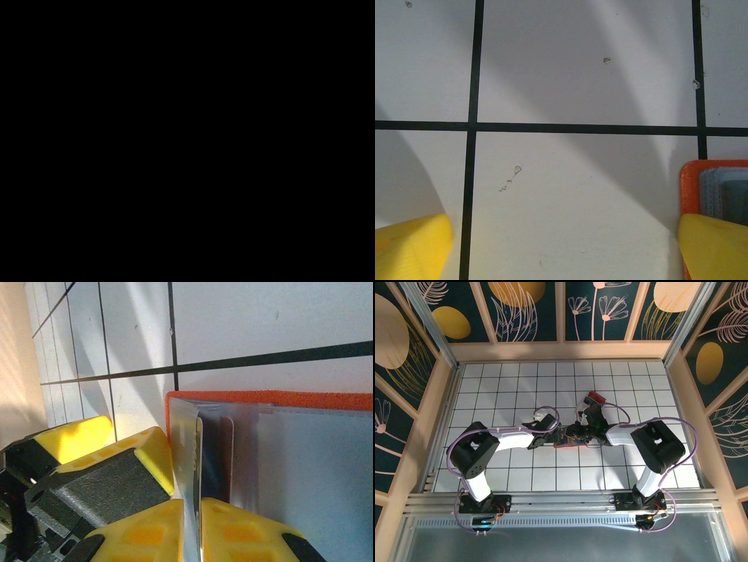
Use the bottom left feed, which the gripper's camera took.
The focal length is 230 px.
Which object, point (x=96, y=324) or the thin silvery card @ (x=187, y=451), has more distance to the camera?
point (x=96, y=324)

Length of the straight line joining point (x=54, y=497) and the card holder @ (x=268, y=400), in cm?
about 9.4 cm

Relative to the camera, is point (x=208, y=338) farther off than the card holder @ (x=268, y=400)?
yep

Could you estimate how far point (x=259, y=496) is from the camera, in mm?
about 95 mm

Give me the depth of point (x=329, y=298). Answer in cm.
about 7.0 cm

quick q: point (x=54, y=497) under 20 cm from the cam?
yep

